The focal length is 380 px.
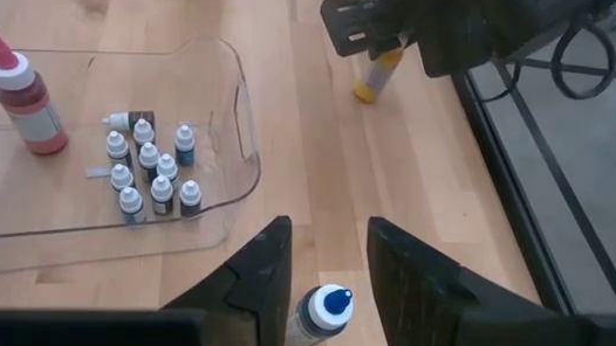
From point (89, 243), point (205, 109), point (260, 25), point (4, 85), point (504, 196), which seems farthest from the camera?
point (260, 25)

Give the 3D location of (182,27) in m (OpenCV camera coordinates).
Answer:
(-0.161, -0.186, 0.483)

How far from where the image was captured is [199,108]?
0.418 meters

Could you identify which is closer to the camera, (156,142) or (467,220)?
(156,142)

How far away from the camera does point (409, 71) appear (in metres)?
0.551

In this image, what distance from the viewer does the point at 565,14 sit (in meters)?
0.243

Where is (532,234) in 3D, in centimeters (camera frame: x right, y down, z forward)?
(24.5, 6.8, 42.1)

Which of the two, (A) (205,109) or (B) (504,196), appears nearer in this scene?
(A) (205,109)

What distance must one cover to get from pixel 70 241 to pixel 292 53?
0.344 m

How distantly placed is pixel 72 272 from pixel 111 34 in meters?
0.293

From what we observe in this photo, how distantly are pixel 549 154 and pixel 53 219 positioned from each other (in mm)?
2088

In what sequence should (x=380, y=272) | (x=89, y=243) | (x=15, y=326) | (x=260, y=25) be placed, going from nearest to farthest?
1. (x=15, y=326)
2. (x=380, y=272)
3. (x=89, y=243)
4. (x=260, y=25)

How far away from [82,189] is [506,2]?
14.49 inches

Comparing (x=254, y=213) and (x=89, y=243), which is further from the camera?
(x=254, y=213)

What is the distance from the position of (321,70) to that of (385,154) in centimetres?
14.5

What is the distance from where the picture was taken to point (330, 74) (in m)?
0.505

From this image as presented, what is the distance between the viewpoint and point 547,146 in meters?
1.899

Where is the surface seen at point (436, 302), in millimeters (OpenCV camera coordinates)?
(22, 22, 66)

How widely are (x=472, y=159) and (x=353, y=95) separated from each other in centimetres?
17.1

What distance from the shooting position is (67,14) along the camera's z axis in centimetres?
44.7

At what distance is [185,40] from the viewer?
472 millimetres

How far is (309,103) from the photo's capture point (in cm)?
46.7

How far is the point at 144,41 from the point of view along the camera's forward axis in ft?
1.489
